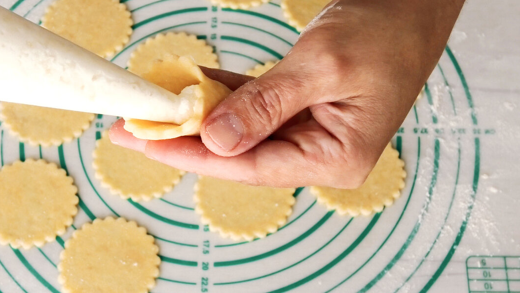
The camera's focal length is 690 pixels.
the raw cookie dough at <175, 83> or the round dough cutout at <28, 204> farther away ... the round dough cutout
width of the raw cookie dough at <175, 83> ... 5 centimeters
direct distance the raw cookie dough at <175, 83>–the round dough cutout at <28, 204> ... 17 centimeters
